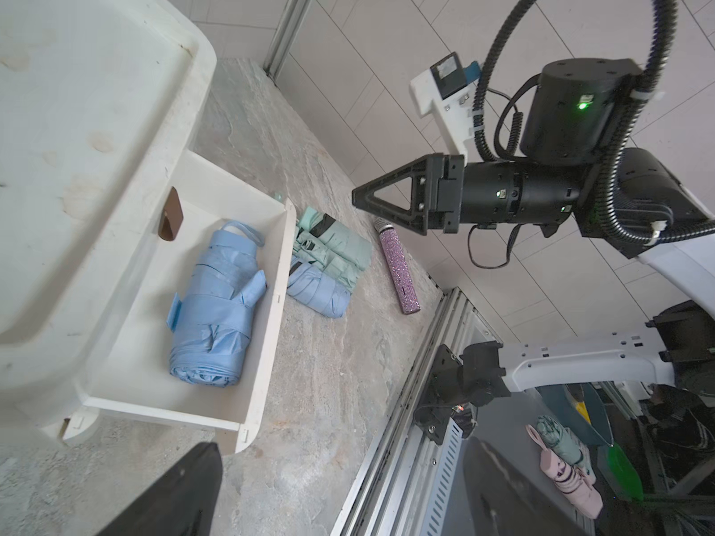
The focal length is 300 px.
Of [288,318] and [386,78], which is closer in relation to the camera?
[288,318]

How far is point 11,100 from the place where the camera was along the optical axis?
14.6 centimetres

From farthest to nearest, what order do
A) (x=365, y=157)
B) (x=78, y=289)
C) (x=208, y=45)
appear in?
(x=365, y=157)
(x=208, y=45)
(x=78, y=289)

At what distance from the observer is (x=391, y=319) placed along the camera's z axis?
62.3 cm

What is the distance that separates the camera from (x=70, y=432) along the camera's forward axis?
8.69 inches

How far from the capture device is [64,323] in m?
0.116

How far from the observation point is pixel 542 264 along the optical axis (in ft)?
2.402

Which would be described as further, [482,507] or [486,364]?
[486,364]

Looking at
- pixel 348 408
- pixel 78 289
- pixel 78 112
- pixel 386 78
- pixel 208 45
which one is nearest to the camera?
pixel 78 289

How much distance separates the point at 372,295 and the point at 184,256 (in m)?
0.368

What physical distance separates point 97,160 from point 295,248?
1.159ft

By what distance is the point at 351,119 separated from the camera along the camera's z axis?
0.765 meters

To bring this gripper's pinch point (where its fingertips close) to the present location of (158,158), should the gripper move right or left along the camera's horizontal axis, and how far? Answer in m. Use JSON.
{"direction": "left", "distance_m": 0.116}

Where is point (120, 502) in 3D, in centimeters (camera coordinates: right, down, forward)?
(-22.8, 21.1, 26.8)

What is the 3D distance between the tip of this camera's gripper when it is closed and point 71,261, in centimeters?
14.8

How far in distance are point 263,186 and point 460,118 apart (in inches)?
14.65

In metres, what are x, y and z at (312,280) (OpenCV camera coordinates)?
(-0.075, 0.021, 0.485)

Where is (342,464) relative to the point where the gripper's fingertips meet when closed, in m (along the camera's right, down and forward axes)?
(-0.019, 0.214, 0.332)

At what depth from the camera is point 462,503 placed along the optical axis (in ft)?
1.720

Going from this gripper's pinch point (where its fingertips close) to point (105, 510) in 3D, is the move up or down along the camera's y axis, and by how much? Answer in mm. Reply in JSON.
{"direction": "down", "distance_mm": 158}

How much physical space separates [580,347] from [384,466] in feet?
1.110

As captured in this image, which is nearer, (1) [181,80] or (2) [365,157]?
(1) [181,80]

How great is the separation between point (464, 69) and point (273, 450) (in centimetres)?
46.2

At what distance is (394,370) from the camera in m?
0.569

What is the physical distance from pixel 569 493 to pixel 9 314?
989 millimetres

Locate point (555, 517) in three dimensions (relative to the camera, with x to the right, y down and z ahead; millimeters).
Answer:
(40, 47, 60)

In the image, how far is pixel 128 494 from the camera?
0.897 ft
